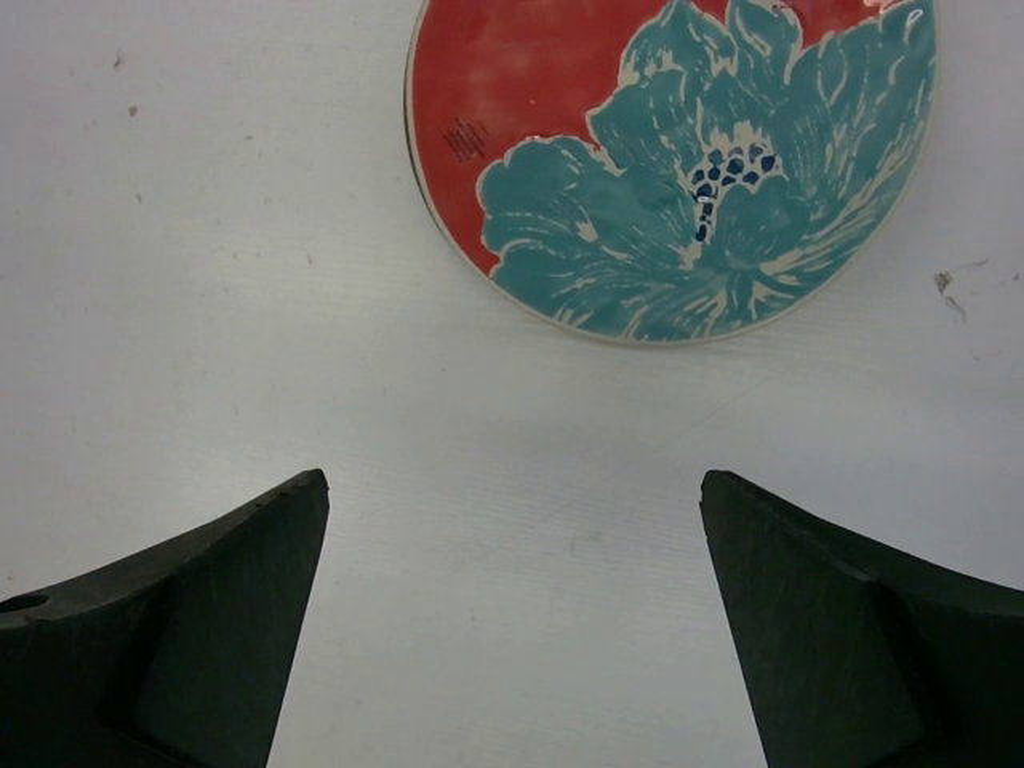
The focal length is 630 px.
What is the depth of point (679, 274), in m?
0.272
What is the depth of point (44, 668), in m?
0.061
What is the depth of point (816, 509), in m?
0.307
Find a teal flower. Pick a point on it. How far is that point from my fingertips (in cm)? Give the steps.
Where the fingertips would meet: pixel (511, 487), depth ~ 14.9 cm
Teal flower: pixel (671, 160), depth ~ 27.2 cm
Ahead = object depth - fingertip depth = 27.2 - 14.9 = 12.3 cm
Right of the fingertips ~ 6.8 cm
Down from the fingertips ~ -12.2 cm
Distance = sqrt(ahead**2 + right**2 + down**2) = sqrt(12.3**2 + 6.8**2 + (-12.2)**2) = 18.6 cm
